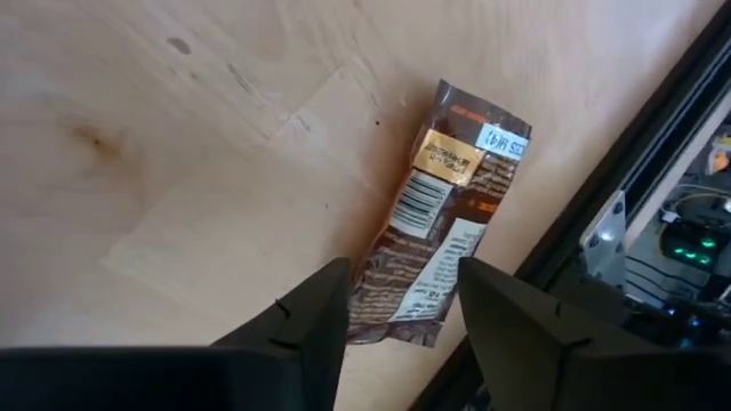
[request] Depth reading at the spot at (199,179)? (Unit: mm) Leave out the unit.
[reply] 107
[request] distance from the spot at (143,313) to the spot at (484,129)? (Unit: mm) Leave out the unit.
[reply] 132
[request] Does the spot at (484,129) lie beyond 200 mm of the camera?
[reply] no
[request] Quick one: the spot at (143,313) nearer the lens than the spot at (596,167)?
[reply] yes
